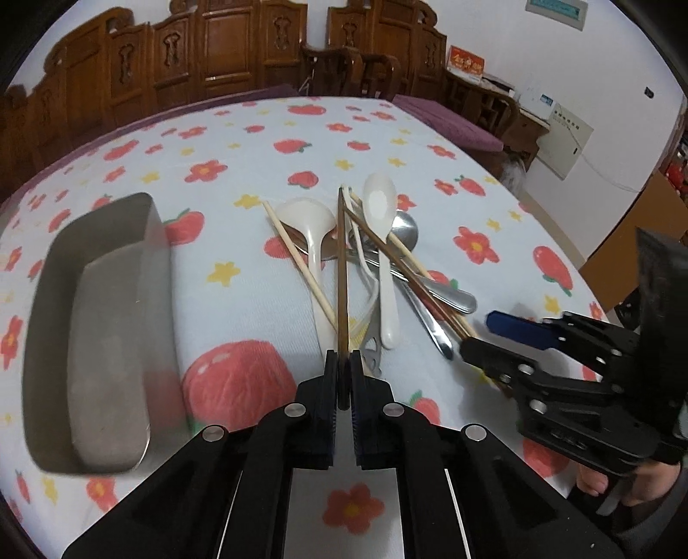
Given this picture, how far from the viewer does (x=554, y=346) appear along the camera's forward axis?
14.1 cm

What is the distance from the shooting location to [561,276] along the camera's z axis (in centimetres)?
26.6

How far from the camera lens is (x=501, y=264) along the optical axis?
252 millimetres

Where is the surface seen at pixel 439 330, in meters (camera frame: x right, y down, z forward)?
(0.074, 0.029, 0.192)

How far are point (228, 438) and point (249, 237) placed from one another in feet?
0.61

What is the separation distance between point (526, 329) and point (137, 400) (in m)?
0.27

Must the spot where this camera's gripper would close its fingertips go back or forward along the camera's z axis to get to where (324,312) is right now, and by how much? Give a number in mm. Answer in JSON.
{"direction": "forward", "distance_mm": 58}

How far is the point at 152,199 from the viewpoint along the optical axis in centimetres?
15.7

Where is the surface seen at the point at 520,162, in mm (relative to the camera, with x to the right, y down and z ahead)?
(1117, -819, 1240)

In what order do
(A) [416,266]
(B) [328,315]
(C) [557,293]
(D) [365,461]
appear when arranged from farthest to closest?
(C) [557,293] > (A) [416,266] > (B) [328,315] > (D) [365,461]

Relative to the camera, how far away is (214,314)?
174 millimetres

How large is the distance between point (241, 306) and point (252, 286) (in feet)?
0.06

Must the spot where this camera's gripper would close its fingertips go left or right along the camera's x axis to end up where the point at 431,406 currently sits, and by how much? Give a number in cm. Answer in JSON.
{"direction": "right", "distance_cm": 5.9}

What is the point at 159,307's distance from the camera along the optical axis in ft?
0.47

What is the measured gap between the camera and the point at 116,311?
15.6 centimetres

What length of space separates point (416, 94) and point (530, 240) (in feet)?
4.24

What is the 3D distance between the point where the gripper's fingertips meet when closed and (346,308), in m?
0.05

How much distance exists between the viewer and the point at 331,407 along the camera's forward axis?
0.08 m

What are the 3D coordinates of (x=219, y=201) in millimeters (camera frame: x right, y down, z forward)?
(-129, -95, 243)

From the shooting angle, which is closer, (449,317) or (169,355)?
(169,355)

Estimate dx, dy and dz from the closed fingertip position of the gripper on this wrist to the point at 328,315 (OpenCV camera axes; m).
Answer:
(-0.010, -0.018, 0.056)

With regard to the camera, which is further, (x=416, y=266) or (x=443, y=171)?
(x=443, y=171)

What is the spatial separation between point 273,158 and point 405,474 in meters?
0.35

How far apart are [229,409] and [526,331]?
0.21 m

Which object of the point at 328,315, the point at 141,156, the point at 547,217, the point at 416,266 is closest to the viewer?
the point at 328,315

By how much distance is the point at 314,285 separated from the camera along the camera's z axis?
0.636ft

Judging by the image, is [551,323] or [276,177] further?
[276,177]
